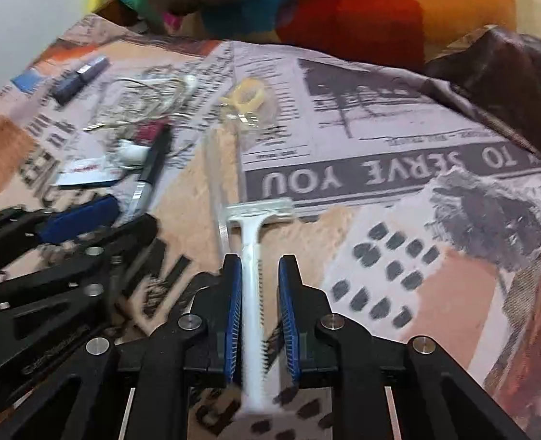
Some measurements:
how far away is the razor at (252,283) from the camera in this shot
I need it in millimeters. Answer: 127 millimeters
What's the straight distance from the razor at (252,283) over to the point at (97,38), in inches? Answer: 25.8 inches
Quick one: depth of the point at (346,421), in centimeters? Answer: 4.9 centimeters
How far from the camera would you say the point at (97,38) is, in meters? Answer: 0.475 meters
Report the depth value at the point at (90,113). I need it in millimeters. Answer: 248 millimeters
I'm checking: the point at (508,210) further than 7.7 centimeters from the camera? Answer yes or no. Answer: yes
